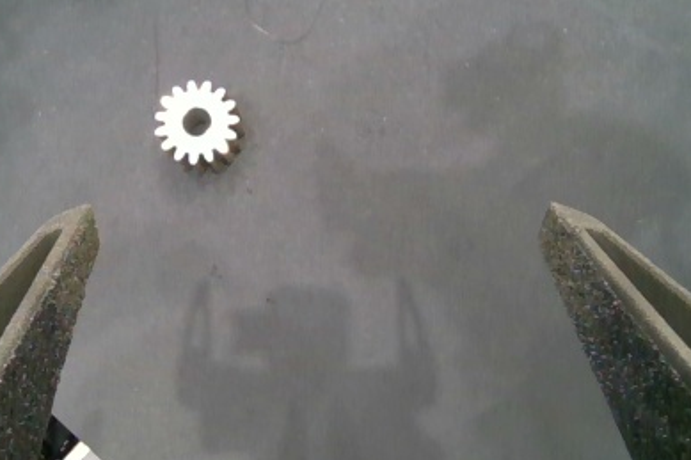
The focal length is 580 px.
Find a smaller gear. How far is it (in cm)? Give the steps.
Position in the image: (199, 118)
Edge pixels: (194, 165), (203, 82)
Span in pixels = √((203 - 194)² + (165 - 82)²) = 83 px
Real span ≈ 4.2 cm
Distance = focal length · real span / span in pixels = 580 · 4.2 / 83 = 29.3 cm
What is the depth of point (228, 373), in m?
0.303
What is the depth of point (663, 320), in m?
0.094
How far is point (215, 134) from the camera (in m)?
0.284
